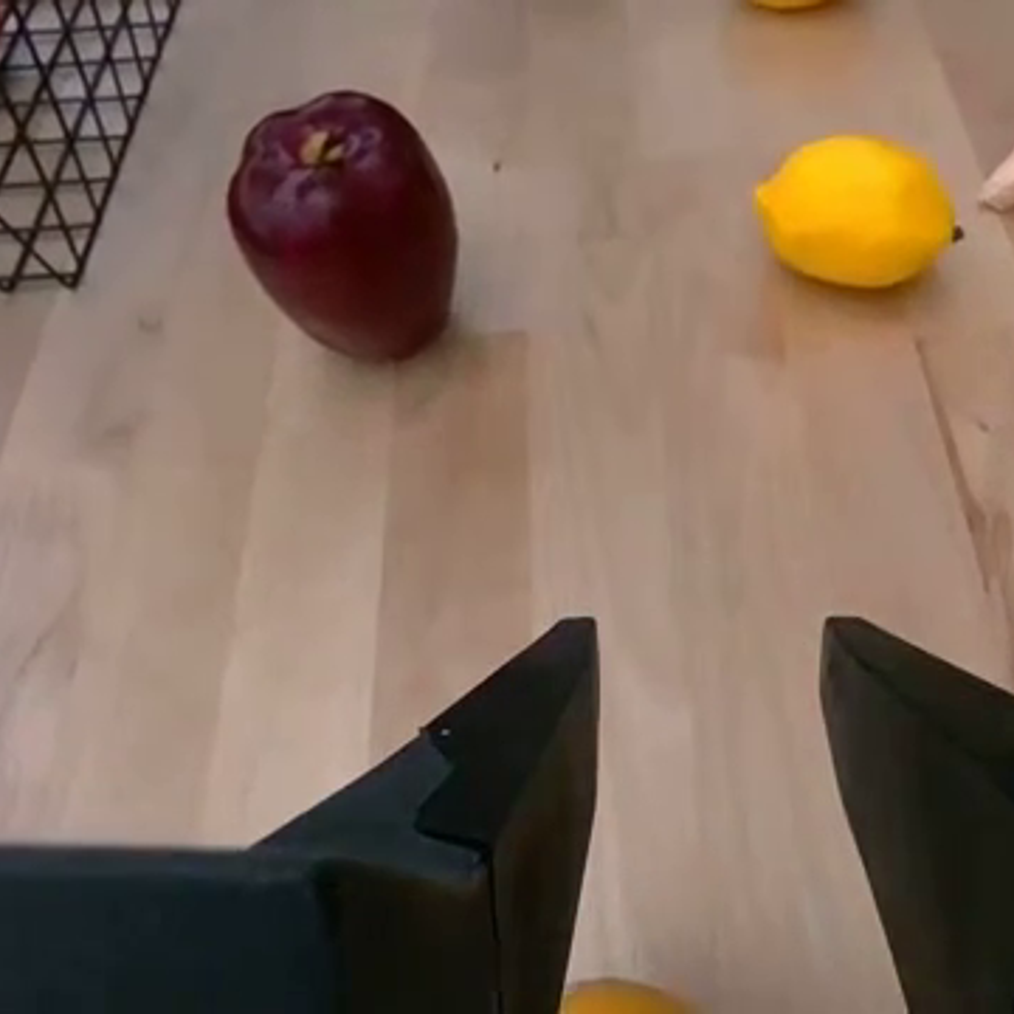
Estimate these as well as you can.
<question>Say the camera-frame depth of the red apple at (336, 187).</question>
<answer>27.3 centimeters.</answer>
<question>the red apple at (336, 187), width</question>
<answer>It measures about 6.6 centimeters.</answer>
